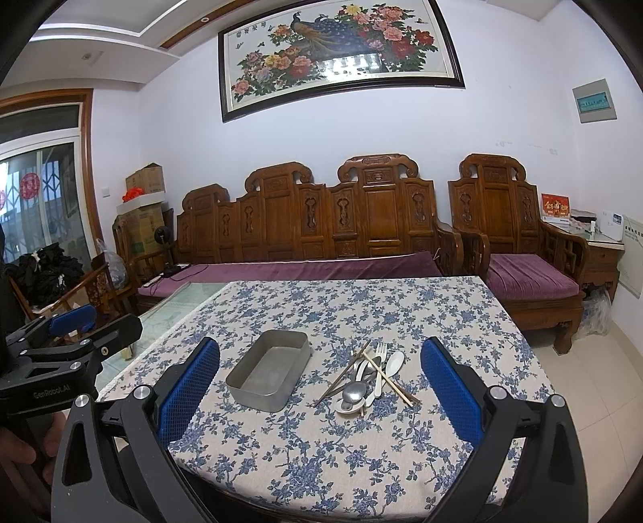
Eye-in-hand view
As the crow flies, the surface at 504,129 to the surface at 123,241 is 309.2 centimeters.
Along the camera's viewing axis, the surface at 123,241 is 164.3 centimeters out.
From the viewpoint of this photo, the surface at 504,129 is 112.0 centimeters away.
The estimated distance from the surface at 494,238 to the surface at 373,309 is 117.4 centimeters.
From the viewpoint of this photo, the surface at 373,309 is 73.6 centimeters away.
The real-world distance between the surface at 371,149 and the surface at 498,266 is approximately 106.1 centimeters.
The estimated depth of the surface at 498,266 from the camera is 106.8 centimeters.
